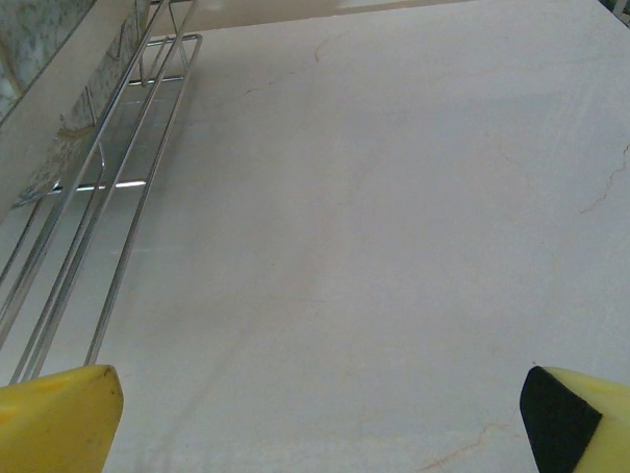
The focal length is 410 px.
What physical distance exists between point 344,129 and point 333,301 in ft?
0.422

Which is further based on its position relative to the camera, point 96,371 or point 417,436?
point 417,436

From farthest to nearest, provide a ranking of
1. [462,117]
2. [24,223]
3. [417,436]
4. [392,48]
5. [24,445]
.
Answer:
1. [392,48]
2. [462,117]
3. [24,223]
4. [417,436]
5. [24,445]

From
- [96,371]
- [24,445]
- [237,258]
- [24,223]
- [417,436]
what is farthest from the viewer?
[24,223]

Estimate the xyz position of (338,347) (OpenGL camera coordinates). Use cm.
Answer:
(1.0, -4.6, -17.0)

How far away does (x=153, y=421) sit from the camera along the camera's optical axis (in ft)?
0.518

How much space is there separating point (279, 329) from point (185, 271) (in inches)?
2.36

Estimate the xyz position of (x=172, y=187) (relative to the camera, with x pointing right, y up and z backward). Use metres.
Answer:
(-0.086, 0.030, -0.247)

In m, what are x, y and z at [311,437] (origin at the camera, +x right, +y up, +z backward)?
(-0.001, -0.074, -0.149)

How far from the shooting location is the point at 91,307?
19.4 cm

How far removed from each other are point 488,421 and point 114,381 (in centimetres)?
12.6

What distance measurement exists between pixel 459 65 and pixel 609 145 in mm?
122

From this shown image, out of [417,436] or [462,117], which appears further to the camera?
[462,117]

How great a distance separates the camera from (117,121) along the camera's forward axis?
0.300m

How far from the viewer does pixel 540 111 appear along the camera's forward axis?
258 mm

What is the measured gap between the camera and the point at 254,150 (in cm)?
26.2

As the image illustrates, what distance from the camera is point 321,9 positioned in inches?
15.61

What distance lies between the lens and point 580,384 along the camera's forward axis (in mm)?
79

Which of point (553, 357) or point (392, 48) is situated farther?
point (392, 48)

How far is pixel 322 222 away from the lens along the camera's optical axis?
21.6 centimetres

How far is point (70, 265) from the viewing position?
188mm

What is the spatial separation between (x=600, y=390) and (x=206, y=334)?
14.6 cm

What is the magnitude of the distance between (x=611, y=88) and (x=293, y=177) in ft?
0.718
